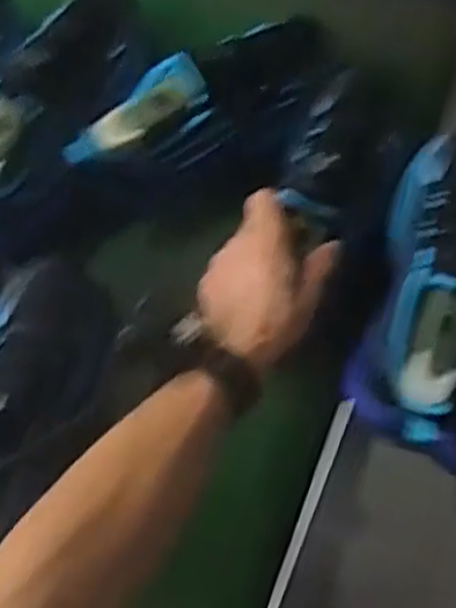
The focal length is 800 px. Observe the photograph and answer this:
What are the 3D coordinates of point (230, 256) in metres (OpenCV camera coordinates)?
(0.002, -0.035, 0.577)

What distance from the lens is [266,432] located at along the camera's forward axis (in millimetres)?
647

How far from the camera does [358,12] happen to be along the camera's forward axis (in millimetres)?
767

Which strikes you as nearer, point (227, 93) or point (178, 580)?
point (178, 580)

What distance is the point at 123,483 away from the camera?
0.42 meters

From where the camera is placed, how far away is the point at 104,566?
392 mm

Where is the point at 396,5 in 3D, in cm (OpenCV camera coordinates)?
(15.8, -28.2, 76.0)

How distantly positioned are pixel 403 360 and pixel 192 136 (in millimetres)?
268

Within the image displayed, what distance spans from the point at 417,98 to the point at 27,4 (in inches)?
14.40

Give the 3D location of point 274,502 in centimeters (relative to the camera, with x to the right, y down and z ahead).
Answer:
(3.8, 16.1, 65.2)

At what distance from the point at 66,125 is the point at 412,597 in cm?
47.5

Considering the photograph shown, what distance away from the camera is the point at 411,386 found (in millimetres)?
564

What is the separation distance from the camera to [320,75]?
73.3cm

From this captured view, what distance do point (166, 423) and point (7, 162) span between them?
28.6cm

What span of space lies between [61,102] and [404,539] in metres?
0.45

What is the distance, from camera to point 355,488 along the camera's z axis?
0.66 m

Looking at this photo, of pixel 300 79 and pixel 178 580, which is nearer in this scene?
pixel 178 580

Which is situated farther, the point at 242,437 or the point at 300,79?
the point at 300,79

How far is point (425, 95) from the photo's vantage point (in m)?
0.75

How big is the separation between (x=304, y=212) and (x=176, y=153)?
0.16m

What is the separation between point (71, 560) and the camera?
0.38 meters
